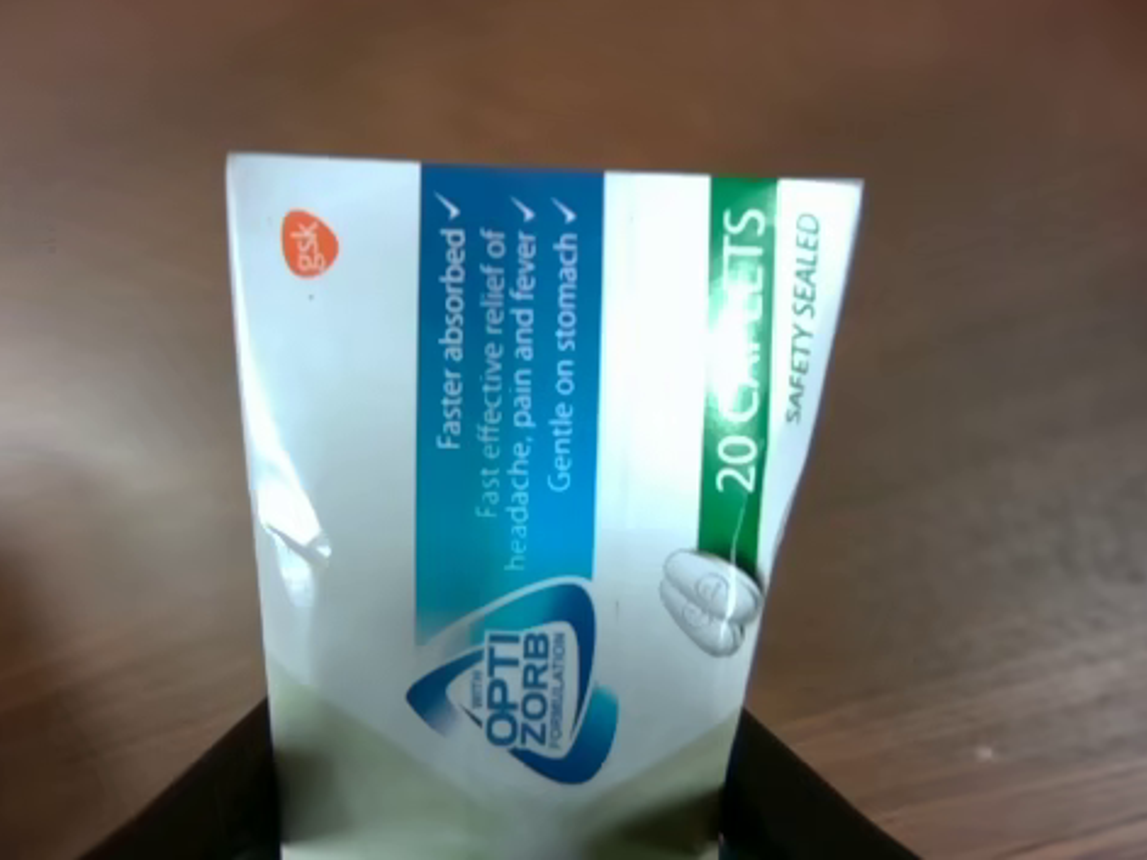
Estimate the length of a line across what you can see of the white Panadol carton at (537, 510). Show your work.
Actual size: about 4.3 cm
Opposite edges: (255, 505), (786, 515)
Size in the image = sqrt((786 - 255)^2 + (515 - 505)^2) = 531 px
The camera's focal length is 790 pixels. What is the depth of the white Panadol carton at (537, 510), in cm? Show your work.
Depth = focal length * actual size / size in the image = 790 * 4.3 / 531 = 6.4 cm
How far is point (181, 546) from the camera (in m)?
0.19
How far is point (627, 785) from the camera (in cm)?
6.7
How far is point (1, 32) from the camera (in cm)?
17.2
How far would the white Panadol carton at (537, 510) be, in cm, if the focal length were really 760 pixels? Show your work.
Depth = focal length * actual size / size in the image = 760 * 4.3 / 531 = 6.2 cm
